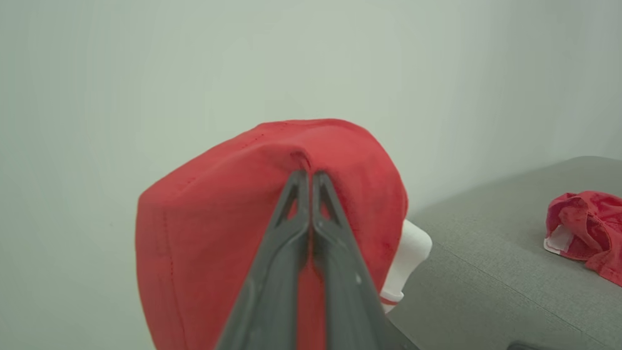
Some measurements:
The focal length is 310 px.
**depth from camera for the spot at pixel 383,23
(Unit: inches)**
20.6 inches from the camera.

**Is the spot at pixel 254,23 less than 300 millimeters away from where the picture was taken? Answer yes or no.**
No

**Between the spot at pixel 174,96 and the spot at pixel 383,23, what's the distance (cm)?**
Roughly 37.2 centimeters in a straight line.

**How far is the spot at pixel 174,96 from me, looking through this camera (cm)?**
It's 39.5 centimeters away.

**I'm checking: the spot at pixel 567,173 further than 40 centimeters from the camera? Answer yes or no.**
Yes

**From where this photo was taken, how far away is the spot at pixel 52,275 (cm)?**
38.7 centimeters, roughly.

